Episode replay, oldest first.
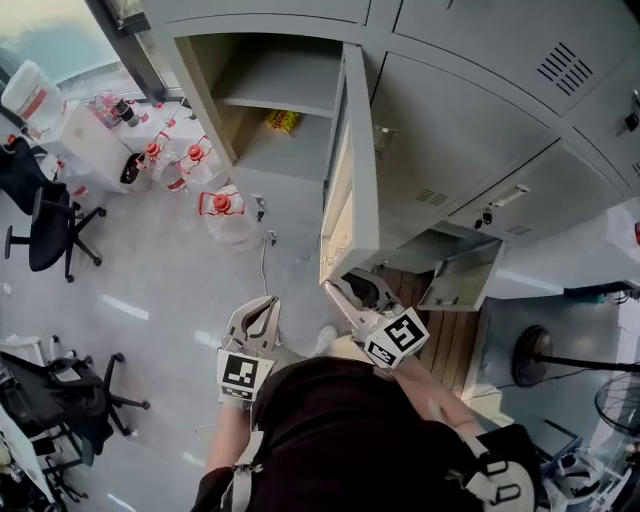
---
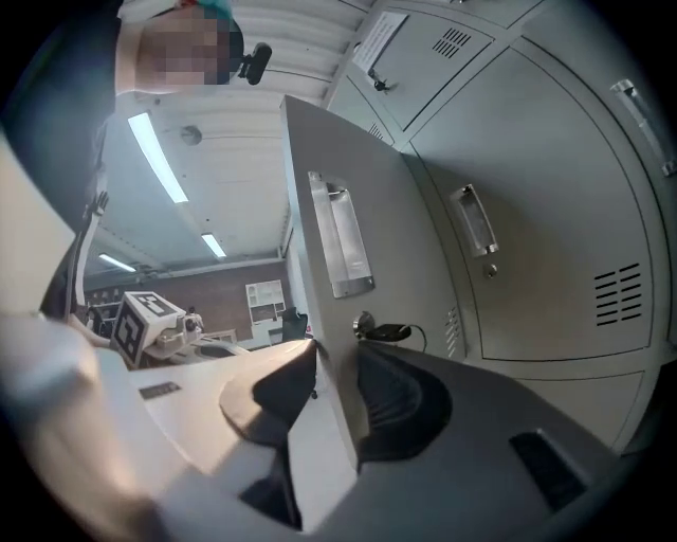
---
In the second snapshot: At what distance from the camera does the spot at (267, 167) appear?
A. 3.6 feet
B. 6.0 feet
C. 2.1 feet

B

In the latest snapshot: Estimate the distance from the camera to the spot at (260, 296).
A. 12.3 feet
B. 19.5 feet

A

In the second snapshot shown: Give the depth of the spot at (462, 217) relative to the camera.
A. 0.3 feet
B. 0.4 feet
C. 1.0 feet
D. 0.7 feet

D

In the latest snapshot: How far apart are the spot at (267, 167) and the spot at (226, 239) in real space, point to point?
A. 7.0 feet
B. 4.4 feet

A

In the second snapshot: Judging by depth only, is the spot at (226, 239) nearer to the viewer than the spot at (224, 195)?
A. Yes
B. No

B

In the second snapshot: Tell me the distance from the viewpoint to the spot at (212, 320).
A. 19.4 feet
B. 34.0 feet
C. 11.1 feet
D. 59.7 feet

C

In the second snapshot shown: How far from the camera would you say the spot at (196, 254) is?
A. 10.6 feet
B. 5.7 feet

A

